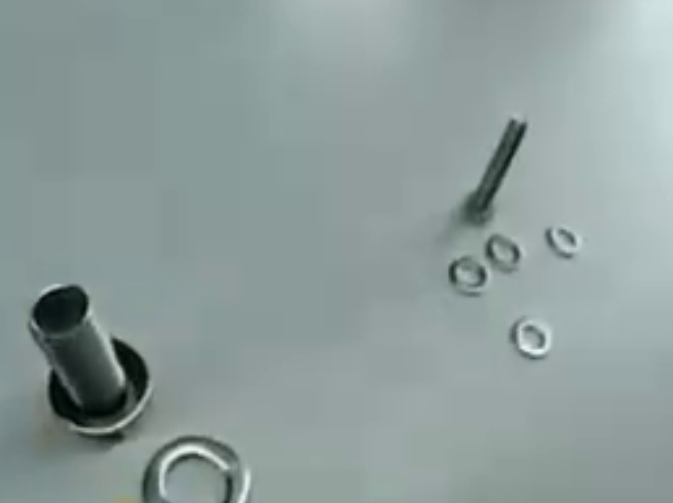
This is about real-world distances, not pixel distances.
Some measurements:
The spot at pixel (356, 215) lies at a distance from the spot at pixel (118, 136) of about 13.0 cm.
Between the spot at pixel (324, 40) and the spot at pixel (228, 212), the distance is 16.5 cm.
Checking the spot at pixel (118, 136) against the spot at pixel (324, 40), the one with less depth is the spot at pixel (118, 136).
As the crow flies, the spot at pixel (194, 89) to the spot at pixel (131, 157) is 6.4 cm.
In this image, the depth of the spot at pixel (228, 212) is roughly 24.8 cm.
